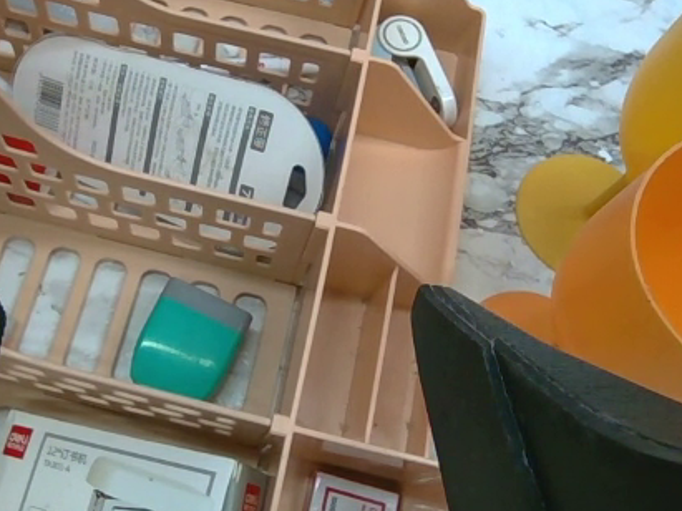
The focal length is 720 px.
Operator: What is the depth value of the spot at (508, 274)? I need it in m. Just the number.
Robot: 0.389
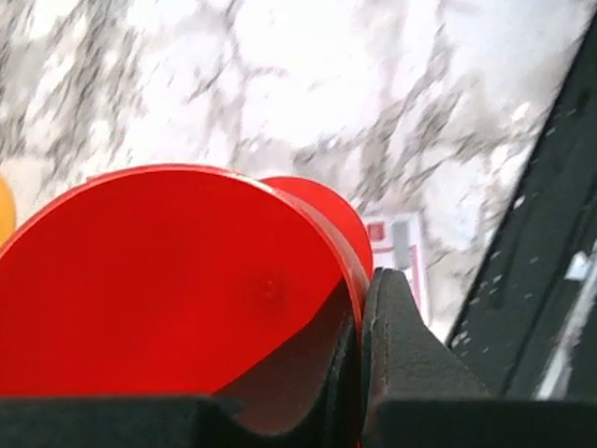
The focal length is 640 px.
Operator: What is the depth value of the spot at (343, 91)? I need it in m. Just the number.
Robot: 0.377
